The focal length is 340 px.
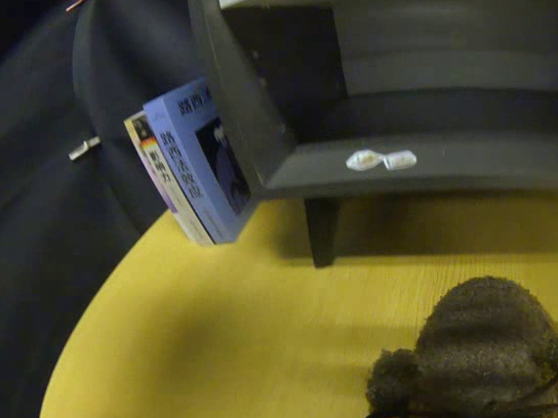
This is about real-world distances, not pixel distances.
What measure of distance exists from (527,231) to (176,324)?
40.4cm

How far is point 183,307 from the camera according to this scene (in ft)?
1.26

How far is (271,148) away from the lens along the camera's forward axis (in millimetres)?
305

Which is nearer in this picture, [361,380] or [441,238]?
[361,380]

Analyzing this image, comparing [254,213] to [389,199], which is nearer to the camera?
[389,199]

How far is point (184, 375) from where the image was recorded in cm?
29.9

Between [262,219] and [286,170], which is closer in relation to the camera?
[286,170]

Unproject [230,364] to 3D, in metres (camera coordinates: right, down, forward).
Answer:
(-0.058, 0.158, 0.286)

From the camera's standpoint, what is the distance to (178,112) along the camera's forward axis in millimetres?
390

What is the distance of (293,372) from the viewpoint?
250 millimetres

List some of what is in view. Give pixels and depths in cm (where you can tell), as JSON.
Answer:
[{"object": "wooden floor", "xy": [192, 358], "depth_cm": 31.3}, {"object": "fuzzy brown shoe", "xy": [491, 368]}, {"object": "books", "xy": [197, 158], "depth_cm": 42.3}, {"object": "shoe cabinet", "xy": [438, 163], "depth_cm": 22.3}]

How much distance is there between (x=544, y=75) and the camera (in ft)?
1.14

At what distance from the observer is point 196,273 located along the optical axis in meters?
0.43

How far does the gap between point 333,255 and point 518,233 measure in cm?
19.3

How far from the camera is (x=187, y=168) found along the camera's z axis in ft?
1.38

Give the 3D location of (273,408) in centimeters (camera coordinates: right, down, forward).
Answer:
(-2.1, 17.7, 23.0)

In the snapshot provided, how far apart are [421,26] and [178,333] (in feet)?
1.82

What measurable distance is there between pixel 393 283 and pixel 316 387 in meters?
0.13
